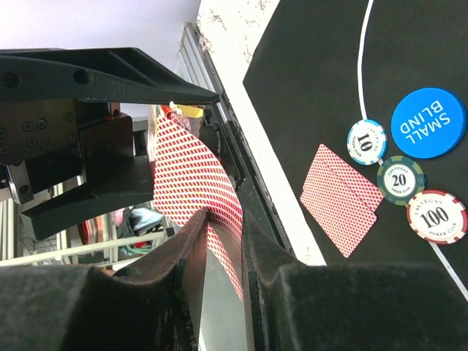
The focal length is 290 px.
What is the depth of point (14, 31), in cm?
52.4
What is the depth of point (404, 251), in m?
0.234
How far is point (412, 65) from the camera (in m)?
0.212
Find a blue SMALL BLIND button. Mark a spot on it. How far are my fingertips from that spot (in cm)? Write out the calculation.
Where the fingertips would meet: pixel (225, 215), depth ≈ 14.9 cm
Blue SMALL BLIND button: pixel (428, 122), depth ≈ 20.2 cm
Ahead = object depth − fingertip depth = 20.2 − 14.9 = 5.3 cm
Right of the fingertips ≈ 14.2 cm
Down from the fingertips ≈ -5.9 cm
Straight-line distance = √(ahead² + right² + down²) = √(5.3² + 14.2² + (-5.9)²) = 16.3 cm
